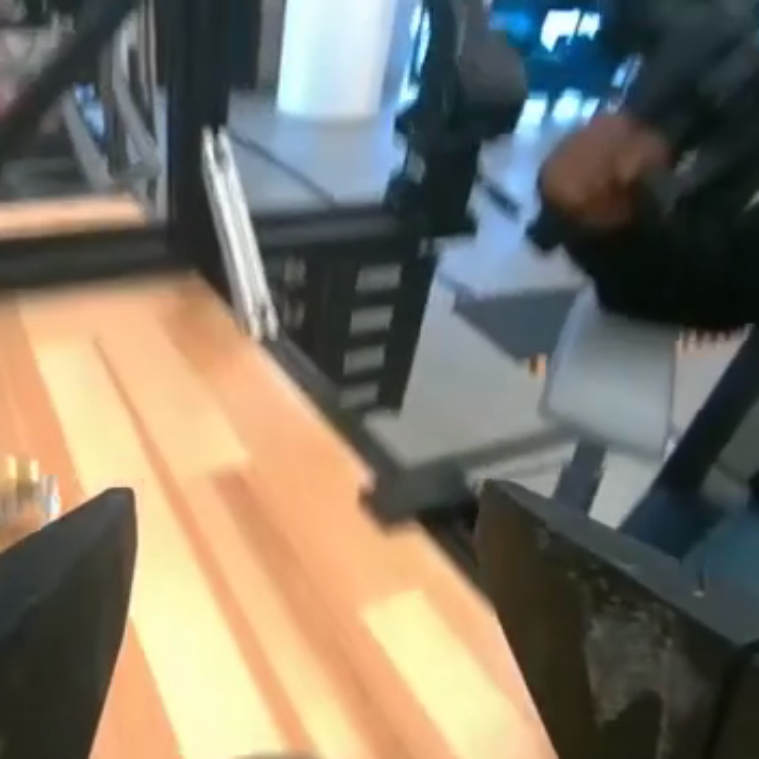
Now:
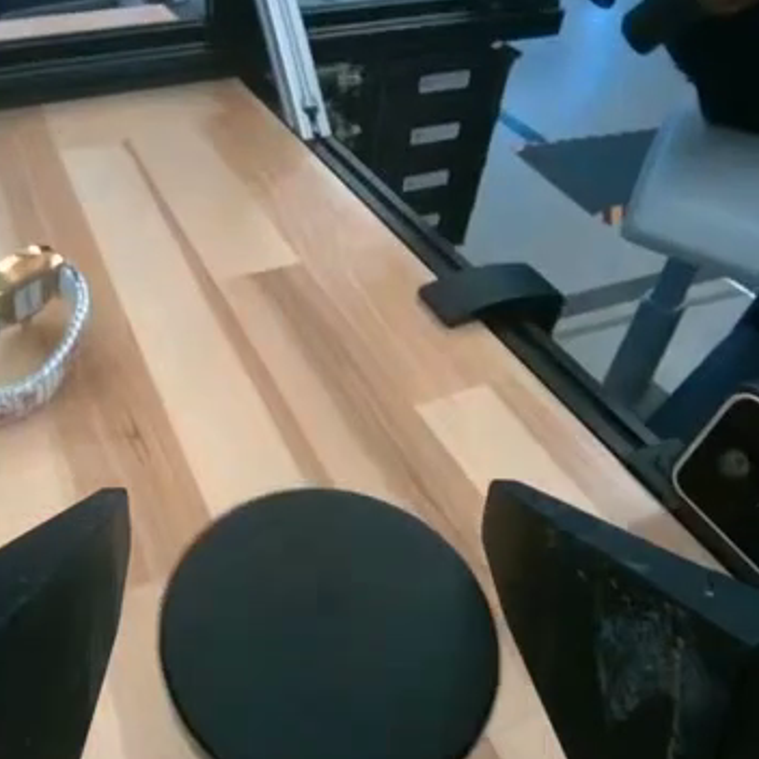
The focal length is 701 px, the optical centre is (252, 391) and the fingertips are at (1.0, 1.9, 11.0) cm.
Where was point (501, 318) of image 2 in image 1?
[433, 515]
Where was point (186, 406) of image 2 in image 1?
[154, 629]
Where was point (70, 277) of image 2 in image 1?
[43, 479]
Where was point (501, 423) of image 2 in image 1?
[435, 628]
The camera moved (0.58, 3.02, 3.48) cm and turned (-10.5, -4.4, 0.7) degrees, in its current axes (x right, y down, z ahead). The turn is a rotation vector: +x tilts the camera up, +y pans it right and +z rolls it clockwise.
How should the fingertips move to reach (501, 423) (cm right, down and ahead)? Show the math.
Same point in image 1: (435, 628)
Lens distortion: small
Corrected for the turn = (435, 628) rotated by (10.5, 4.4, -0.7) degrees = (487, 493)
Disparity in y = 493 - 423 = 70 px
Pixels from centre = 493 - 391 = 102 px
Depth = (focal length * move down - pixels from centre * move ahead) / disparity = (701 * 3.02 - 102 * 3.48) / 70 = (2117.02 - 354.96) / 70 = 1762.06 / 70 = 25.2 cm
Right of the camera = (x - centre x) * depth / focal length = (501 - 252) * 25.2 / 701 = 9.0 cm
Down from the camera = (y - centre y) * depth / focal length = (423 - 391) * 25.2 / 701 = 1.2 cm
Offset = (right, down, depth) - fingertips = (9.0, 1.2, 25.2) - (1.0, 1.9, 11.0) = (8.0, -0.7, 14.2) cm
Between the fingers? no
